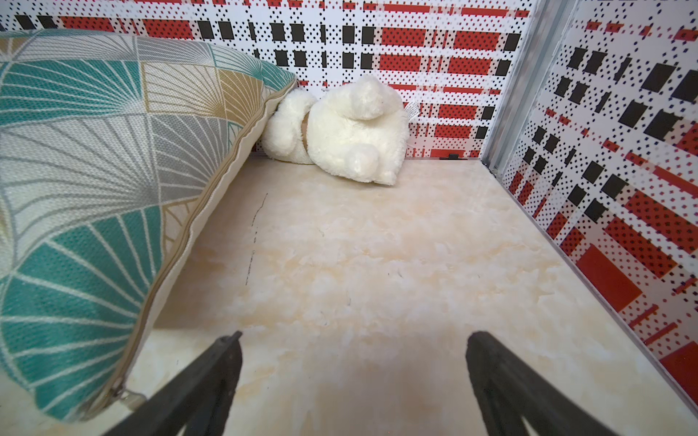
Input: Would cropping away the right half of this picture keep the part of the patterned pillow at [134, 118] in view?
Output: yes
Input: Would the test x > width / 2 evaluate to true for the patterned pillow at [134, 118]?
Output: no
